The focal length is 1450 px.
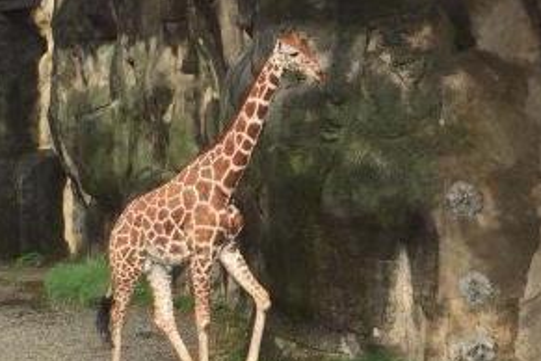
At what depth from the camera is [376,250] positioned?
11.2 metres

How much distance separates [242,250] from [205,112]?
638cm

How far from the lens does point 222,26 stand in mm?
17161

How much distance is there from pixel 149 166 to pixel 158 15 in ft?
6.92

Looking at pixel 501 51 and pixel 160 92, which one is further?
pixel 160 92

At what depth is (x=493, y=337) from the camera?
11.1 meters

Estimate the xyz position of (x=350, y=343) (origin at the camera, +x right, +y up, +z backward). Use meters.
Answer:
(0.63, -1.27, -11.40)

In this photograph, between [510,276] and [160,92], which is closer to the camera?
[510,276]

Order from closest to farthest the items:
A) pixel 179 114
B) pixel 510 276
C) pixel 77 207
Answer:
pixel 510 276 → pixel 179 114 → pixel 77 207

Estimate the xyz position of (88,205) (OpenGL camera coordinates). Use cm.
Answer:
(-286, -39, -2307)

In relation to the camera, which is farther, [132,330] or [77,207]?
[77,207]

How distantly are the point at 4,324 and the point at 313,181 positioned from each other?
6.66m

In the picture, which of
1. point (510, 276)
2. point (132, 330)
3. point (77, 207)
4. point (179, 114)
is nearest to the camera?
point (510, 276)

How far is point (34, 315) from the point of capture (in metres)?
17.7

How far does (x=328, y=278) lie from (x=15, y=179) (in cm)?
1472

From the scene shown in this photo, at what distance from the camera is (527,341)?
36.5 ft

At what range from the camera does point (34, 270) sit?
77.3 feet

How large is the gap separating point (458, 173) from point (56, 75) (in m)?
13.5

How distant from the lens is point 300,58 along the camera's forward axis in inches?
446

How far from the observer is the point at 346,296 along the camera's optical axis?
1139 cm

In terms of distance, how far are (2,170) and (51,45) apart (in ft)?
7.64

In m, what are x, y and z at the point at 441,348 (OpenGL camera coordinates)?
(1.30, -1.28, -11.05)

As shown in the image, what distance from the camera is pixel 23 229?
2505 cm
